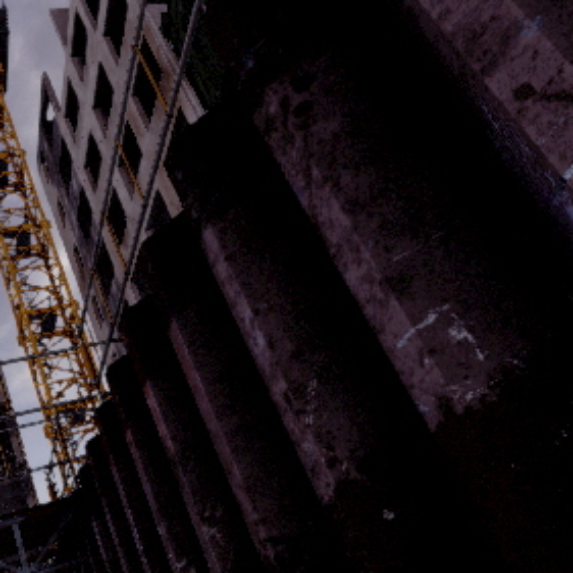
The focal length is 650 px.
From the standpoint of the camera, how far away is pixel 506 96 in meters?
1.09

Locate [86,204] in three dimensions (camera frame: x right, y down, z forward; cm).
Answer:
(-1211, -489, 3851)

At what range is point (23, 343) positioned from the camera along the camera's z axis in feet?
97.5

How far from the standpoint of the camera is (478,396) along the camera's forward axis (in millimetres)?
1245

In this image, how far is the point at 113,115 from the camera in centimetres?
3001

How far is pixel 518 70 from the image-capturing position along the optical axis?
3.51 feet

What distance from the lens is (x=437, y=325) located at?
4.30 feet

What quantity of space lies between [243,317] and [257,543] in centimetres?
75

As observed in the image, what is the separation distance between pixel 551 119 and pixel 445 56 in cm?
28

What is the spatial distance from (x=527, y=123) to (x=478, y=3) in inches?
8.1

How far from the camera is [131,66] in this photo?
11.2 ft

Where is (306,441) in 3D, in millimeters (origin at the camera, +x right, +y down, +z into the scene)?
(47, 407, 1706)

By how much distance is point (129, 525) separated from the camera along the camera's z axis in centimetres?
368

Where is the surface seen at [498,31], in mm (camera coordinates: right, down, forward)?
(298, -369, 1091)

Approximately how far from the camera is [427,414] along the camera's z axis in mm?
1324

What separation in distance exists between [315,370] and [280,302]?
22 cm

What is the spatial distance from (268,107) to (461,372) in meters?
0.78

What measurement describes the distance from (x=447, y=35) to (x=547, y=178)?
11.2 inches
